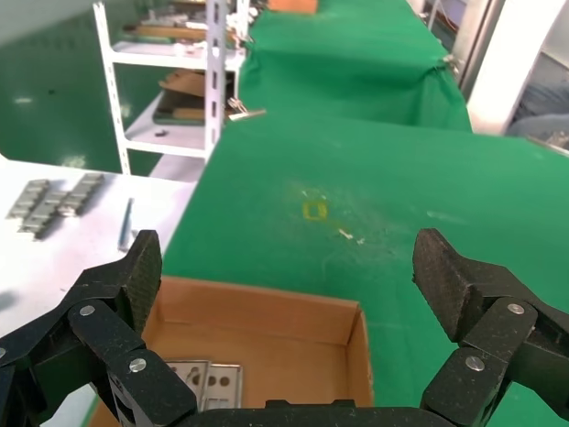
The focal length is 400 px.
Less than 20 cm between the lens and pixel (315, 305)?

No

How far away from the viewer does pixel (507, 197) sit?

60.2 cm

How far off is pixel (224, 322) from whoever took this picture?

37.1 cm

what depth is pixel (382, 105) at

127.9 cm

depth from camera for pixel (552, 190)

62.9 cm

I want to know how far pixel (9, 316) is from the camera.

47.1 cm

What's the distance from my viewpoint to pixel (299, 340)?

37.3 cm

